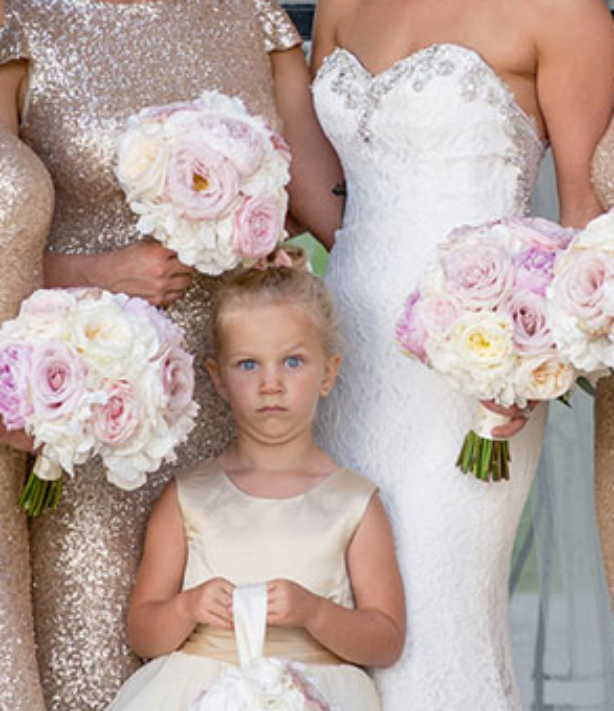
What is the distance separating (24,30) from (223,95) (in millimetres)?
435

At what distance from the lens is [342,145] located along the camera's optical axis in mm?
4757

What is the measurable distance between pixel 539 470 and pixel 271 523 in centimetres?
80

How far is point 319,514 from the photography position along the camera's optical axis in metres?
4.41

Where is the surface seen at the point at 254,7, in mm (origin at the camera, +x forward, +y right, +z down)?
(4838, -99, -664)

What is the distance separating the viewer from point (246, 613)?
14.0ft

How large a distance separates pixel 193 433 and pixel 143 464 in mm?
512

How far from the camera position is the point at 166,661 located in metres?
4.36

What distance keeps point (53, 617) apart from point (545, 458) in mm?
1050

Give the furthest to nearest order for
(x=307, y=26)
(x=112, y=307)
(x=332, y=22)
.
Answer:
(x=307, y=26)
(x=332, y=22)
(x=112, y=307)

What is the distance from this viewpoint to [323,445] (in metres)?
4.72

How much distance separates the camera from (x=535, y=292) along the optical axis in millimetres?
4155

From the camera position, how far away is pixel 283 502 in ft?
14.5

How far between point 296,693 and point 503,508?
0.64 metres

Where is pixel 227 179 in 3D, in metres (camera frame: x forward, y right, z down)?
(4.28, -0.13, -0.30)

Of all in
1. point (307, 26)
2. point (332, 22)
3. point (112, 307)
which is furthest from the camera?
point (307, 26)

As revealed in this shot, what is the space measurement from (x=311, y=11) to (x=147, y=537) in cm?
163

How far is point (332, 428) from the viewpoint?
4.71 metres

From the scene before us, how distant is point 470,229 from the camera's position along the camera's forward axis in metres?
4.26

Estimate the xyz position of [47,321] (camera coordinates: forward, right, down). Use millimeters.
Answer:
(4101, -420, -54)

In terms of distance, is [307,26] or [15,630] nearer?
[15,630]

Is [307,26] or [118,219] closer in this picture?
[118,219]
